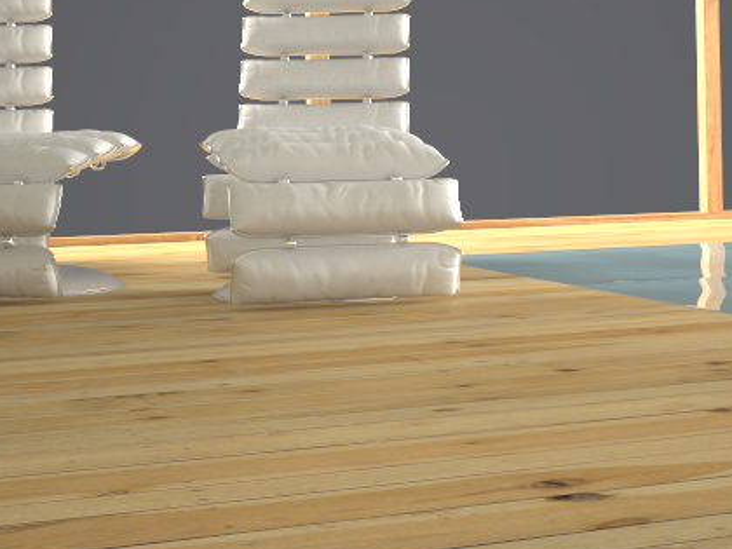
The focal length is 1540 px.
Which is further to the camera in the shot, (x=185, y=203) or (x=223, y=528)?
(x=185, y=203)

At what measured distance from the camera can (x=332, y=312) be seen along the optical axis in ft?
11.9

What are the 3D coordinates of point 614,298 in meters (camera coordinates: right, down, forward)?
(0.61, 0.06, 3.79)

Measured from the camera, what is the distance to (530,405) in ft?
7.74

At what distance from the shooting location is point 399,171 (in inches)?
151

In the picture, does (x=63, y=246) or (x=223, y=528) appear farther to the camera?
(x=63, y=246)

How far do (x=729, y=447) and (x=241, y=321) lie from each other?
1.65 metres

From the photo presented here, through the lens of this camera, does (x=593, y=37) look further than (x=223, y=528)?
Yes

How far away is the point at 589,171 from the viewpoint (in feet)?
22.2

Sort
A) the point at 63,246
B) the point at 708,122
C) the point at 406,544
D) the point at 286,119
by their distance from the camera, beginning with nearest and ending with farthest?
the point at 406,544 < the point at 286,119 < the point at 63,246 < the point at 708,122

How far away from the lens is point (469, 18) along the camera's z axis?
257 inches

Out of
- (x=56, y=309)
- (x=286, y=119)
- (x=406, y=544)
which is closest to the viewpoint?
(x=406, y=544)

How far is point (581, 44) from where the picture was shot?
671 cm

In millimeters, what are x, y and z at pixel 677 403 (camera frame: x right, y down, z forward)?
(469, 193, 2344)

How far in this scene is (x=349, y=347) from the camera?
303 centimetres

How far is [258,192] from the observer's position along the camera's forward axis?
12.0 feet

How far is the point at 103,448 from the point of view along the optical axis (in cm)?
211

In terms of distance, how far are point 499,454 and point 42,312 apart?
198 centimetres

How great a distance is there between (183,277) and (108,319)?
1013 mm

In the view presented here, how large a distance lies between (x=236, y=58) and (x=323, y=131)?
2.15m

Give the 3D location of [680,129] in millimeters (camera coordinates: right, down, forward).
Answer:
(1424, -651, 6915)

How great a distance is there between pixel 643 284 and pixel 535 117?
105 inches

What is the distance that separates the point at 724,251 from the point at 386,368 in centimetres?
266
